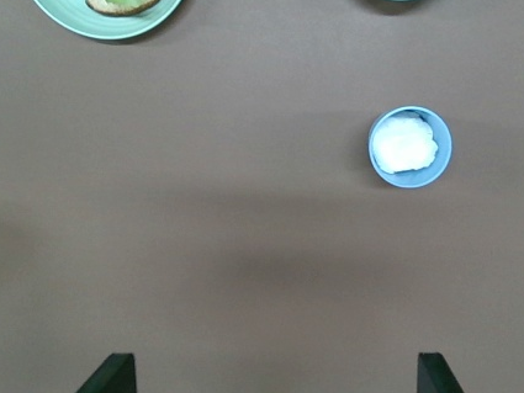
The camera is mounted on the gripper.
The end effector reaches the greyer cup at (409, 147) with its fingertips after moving 124 mm right, 69 mm up and 380 mm forward.
